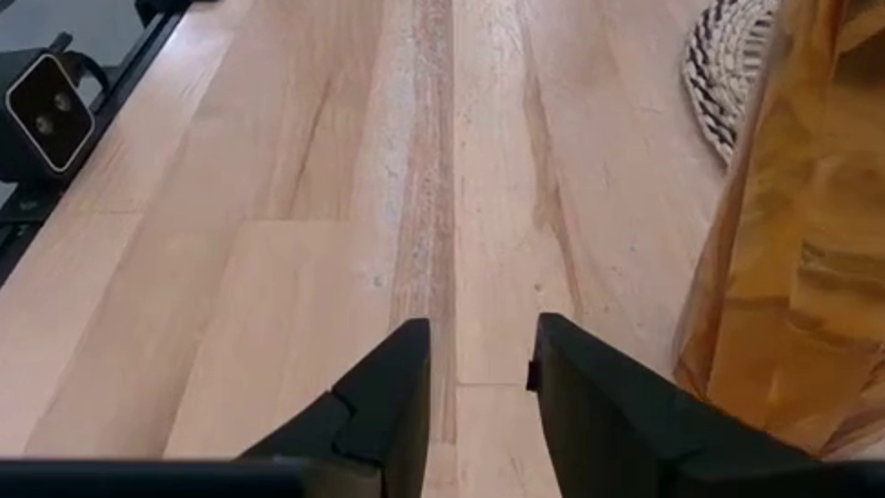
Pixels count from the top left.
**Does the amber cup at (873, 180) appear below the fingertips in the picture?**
No

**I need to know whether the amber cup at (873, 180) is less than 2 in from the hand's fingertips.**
No

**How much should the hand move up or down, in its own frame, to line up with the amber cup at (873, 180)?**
Up 1.0 in

